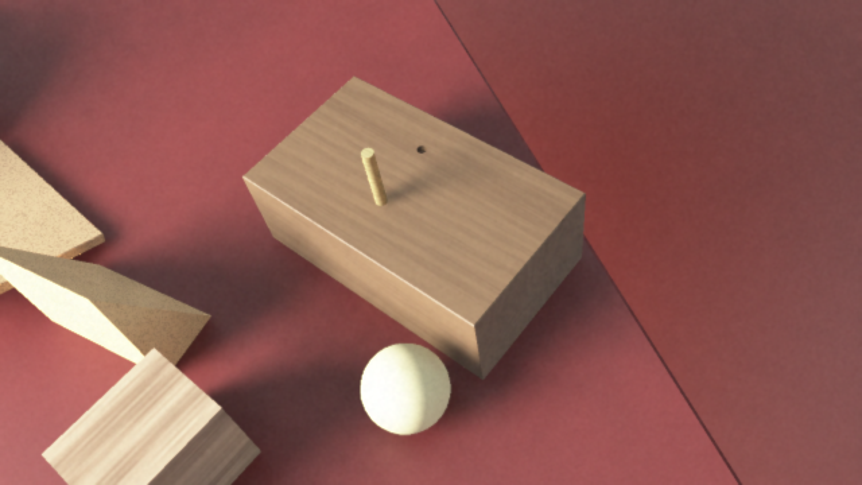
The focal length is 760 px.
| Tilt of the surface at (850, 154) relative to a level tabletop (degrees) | 0 |
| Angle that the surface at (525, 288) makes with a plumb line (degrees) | 0 |
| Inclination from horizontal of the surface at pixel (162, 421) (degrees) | 0 |
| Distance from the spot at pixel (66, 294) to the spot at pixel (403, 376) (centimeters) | 13.3 |
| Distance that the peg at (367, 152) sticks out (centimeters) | 3.1 |
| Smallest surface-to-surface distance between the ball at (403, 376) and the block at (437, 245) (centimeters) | 0.9 |
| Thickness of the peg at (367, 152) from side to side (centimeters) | 0.5 |
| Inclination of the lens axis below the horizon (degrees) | 55 |
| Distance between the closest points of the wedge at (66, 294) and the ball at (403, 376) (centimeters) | 8.9 |
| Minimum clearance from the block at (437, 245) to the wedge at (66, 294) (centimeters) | 4.8 |
